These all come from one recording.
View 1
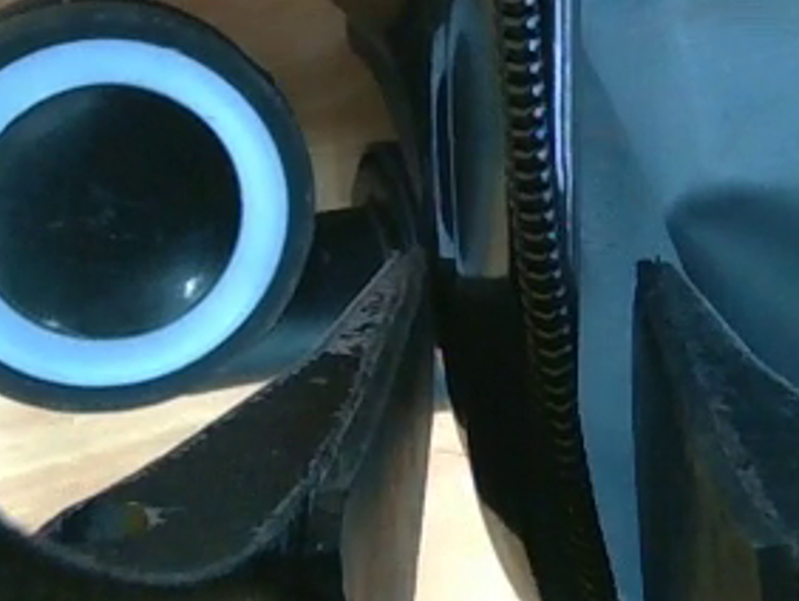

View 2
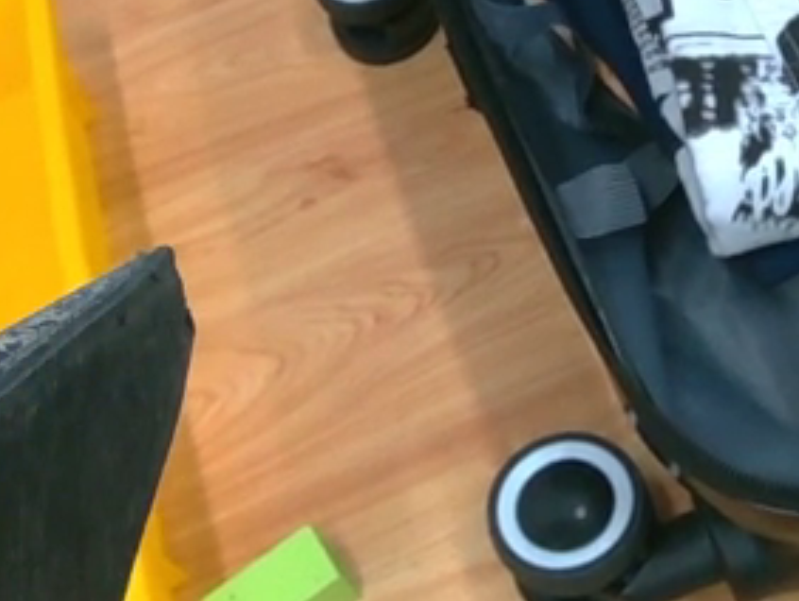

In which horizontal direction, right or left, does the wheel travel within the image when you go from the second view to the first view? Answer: Left.
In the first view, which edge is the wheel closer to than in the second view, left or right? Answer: Left.
